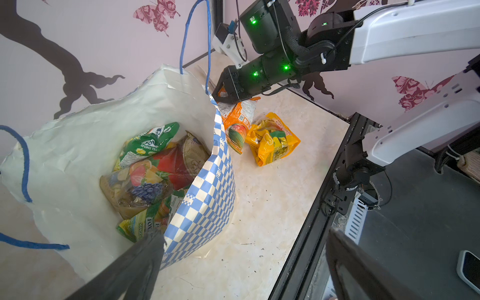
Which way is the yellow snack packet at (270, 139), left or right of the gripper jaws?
right

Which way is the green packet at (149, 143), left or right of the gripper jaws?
left

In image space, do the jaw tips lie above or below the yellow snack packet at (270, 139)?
below

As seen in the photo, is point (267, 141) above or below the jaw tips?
above

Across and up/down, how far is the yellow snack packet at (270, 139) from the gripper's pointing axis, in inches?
3.2 in to the right; 4.5 in down

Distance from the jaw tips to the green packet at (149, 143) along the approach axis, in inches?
10.3 in

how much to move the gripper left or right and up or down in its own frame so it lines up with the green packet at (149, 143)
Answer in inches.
7.9 in to the left; 2.9 in down

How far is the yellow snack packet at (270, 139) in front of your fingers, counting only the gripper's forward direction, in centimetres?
36.3 cm

